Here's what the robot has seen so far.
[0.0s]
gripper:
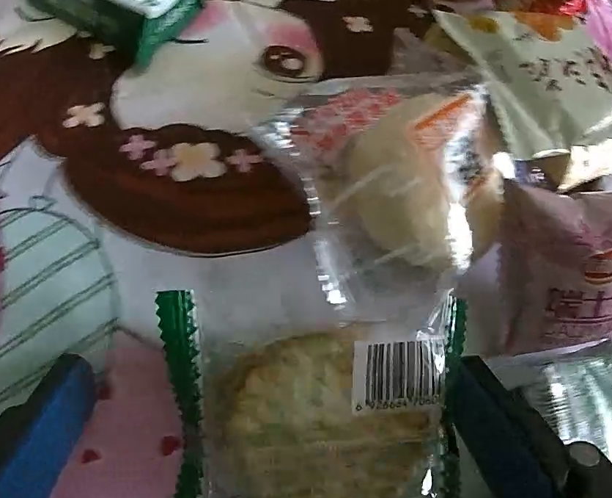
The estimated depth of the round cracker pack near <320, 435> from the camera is 10 centimeters.
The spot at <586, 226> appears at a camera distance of 11 centimeters.
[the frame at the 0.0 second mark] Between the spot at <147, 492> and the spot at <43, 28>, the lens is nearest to the spot at <147, 492>.
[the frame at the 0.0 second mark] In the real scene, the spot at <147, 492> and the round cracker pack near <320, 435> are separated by 5 centimeters, point to point.
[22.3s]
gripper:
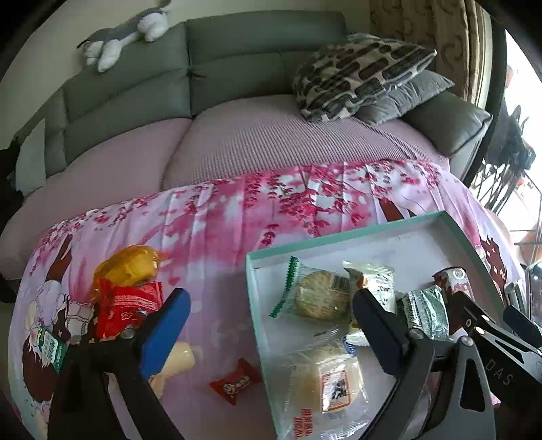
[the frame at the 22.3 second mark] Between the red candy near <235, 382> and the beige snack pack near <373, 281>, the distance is 15 centimeters.
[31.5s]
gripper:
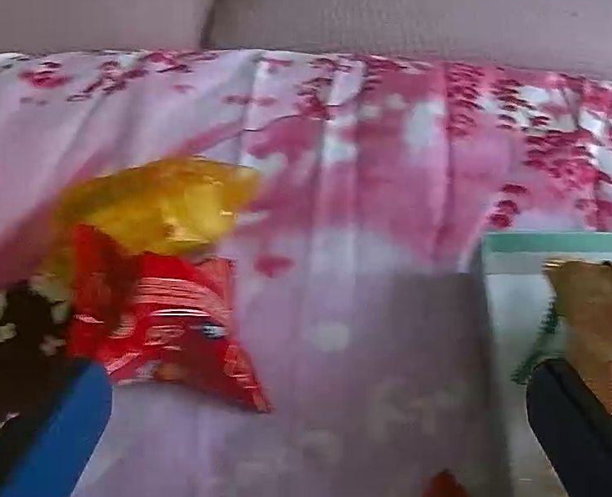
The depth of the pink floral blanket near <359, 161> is 27 centimeters.
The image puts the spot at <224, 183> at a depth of 21 centimeters.
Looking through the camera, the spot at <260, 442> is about 19 centimeters away.
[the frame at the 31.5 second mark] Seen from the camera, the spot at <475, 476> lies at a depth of 18 centimeters.
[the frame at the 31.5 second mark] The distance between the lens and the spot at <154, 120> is 29 centimeters.
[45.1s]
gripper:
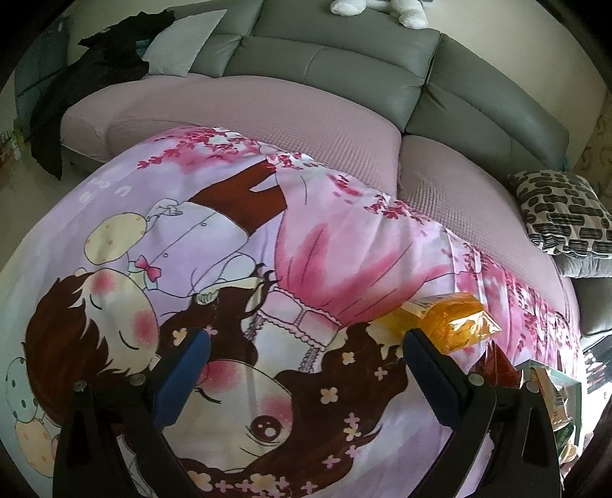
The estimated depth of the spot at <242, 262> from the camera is 18 centimeters.
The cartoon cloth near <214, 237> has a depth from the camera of 18 centimeters.
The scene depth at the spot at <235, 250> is 18 centimeters.
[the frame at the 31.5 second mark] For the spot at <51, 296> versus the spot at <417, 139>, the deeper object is the spot at <417, 139>.
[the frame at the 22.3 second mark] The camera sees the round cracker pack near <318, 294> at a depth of 18 centimeters.
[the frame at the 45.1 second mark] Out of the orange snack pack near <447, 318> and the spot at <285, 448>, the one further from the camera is the orange snack pack near <447, 318>.
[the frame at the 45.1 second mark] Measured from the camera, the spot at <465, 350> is 18 centimeters away.
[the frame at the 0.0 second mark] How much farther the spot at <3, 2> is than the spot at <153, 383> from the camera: 3 centimeters.
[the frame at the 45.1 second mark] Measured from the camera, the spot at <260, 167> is 26 centimeters away.
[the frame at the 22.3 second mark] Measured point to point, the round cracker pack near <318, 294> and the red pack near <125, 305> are 18 centimeters apart.
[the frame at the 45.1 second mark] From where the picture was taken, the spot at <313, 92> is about 59 centimeters away.
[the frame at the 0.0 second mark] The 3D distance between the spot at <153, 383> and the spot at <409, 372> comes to 7 centimeters.
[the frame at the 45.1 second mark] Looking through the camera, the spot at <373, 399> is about 14 centimeters away.
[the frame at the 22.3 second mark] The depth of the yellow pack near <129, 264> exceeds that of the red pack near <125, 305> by 4 centimeters.
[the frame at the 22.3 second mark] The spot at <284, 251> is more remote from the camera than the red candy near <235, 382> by 7 centimeters.
